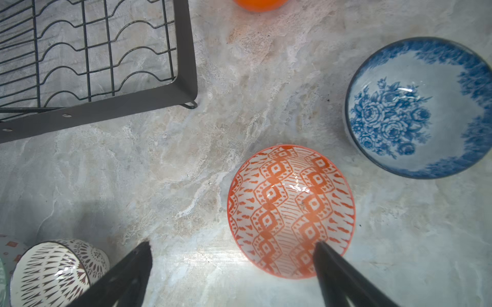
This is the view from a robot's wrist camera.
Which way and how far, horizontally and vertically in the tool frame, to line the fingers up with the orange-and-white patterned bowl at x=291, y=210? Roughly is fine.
Move the gripper 7 cm to the right and 6 cm down.
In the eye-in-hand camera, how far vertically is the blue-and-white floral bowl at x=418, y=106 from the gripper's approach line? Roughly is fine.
You need 5 cm up.
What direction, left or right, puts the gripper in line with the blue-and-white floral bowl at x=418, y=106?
Right.
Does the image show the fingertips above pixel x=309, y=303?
Yes.
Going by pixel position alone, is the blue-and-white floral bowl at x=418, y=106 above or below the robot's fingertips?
The blue-and-white floral bowl at x=418, y=106 appears above the robot's fingertips in the shot.
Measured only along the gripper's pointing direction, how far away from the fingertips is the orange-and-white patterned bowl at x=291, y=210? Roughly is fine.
Estimated 9 cm.
